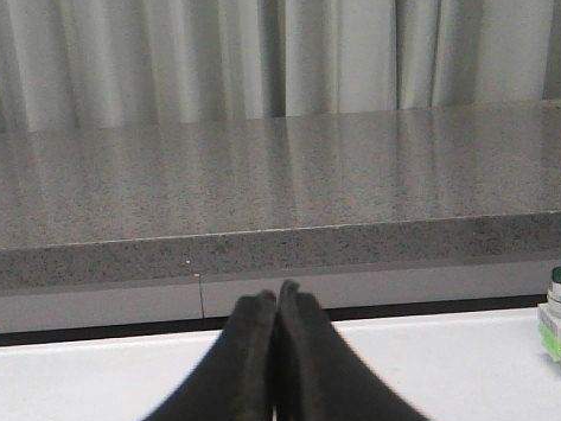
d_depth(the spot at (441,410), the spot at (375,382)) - 13.1 inches
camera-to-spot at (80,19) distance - 42.4 inches
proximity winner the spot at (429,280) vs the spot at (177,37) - the spot at (429,280)
